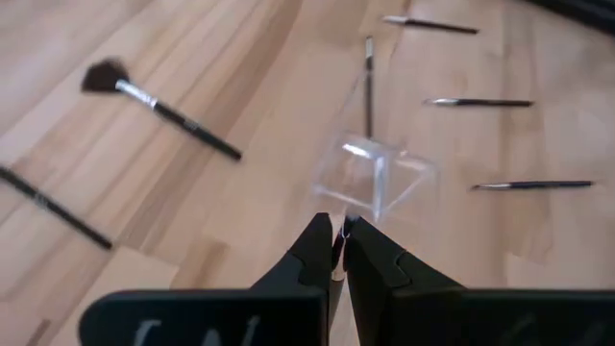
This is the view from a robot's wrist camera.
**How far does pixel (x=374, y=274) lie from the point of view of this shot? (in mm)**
69 millimeters.

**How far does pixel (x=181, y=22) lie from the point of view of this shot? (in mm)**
313 millimeters.

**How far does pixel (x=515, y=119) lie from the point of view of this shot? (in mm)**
339 millimeters.

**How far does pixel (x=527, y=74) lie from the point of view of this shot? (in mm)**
386 millimeters.

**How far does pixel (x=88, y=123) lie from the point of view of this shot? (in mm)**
241 millimeters.

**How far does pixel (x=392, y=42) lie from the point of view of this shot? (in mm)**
363 millimeters.

